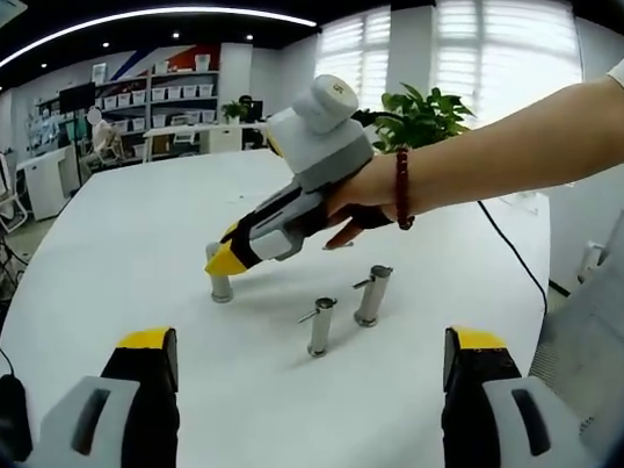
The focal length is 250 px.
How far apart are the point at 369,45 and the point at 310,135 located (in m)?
3.784

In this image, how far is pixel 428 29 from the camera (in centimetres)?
186.2

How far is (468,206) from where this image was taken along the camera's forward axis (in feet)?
2.097

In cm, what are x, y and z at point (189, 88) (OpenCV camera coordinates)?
(-249.3, -294.0, 390.8)

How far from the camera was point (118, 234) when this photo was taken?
1.121 ft

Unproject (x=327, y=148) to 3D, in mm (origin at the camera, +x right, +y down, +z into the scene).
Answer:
(11, -60, 165)

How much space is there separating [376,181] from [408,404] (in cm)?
18.4

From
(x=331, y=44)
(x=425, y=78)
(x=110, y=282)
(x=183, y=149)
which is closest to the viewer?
(x=110, y=282)

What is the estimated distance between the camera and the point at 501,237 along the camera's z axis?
458 mm

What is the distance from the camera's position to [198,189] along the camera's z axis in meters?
0.562

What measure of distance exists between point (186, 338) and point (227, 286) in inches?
2.91

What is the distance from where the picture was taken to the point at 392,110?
2.817 feet

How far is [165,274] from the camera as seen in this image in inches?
10.80

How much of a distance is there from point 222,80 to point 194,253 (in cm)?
542.6

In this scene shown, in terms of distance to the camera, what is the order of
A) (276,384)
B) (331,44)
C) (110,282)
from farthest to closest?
(331,44) → (110,282) → (276,384)

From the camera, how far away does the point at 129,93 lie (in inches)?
127.58

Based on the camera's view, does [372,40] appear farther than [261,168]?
Yes

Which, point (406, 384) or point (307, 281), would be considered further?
point (307, 281)

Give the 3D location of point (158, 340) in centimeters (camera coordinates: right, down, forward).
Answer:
(-6.4, 4.5, 8.1)

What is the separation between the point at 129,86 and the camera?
127.20 inches

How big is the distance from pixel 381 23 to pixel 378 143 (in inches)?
124.36

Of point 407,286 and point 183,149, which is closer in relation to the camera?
point 407,286

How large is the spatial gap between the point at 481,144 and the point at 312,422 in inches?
9.58
